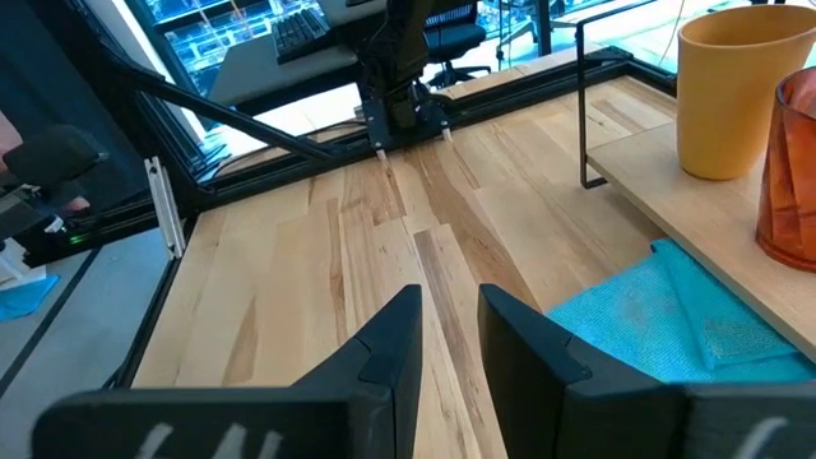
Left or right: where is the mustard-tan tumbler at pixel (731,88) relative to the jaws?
Right.
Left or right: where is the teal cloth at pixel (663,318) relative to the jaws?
Right.
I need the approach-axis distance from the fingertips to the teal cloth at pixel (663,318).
~17.3 centimetres.
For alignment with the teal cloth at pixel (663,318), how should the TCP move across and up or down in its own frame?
17.6 centimetres right / 11.5 centimetres down.
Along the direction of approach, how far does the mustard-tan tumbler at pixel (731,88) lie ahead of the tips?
~23.1 centimetres.
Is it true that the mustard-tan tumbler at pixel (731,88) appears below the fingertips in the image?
No.
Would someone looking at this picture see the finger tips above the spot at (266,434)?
Yes.
